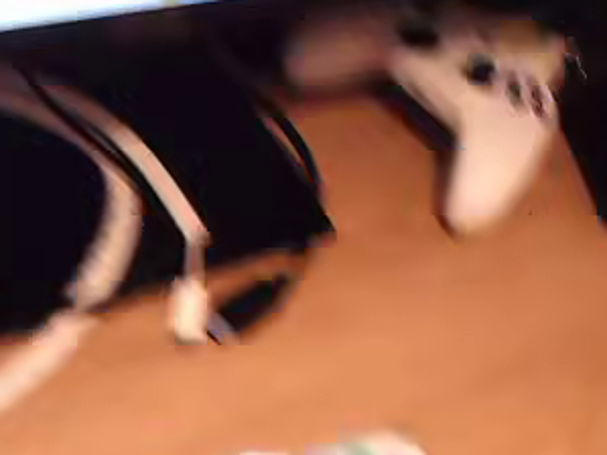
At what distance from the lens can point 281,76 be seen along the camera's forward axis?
1.728 feet

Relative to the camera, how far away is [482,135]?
0.474m

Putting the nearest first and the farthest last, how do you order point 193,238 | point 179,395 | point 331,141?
point 179,395, point 193,238, point 331,141

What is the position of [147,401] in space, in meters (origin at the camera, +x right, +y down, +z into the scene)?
(-0.065, 0.072, 0.378)

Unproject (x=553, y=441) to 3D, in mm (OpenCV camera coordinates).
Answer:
(114, 97, 405)

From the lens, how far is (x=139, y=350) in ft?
1.293

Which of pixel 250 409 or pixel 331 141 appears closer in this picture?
pixel 250 409

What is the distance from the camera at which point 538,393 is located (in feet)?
1.384

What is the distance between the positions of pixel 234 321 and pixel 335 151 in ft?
0.446

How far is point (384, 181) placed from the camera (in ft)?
1.630

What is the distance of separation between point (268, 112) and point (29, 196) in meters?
0.138

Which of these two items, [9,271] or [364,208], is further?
[364,208]

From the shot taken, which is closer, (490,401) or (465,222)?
(490,401)

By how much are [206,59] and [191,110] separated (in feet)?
0.144

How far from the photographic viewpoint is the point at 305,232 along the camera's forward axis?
1.477 ft

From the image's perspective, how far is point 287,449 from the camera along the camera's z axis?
0.375m

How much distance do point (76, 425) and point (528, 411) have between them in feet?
0.660

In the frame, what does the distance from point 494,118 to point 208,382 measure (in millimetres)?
206

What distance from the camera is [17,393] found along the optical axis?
36.2cm

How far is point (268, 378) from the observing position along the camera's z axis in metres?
0.398

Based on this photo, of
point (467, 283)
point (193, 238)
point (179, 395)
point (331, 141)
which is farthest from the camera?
point (331, 141)

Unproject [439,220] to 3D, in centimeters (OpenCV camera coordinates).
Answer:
(7.2, -0.4, 48.6)

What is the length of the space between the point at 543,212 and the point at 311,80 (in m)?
0.147
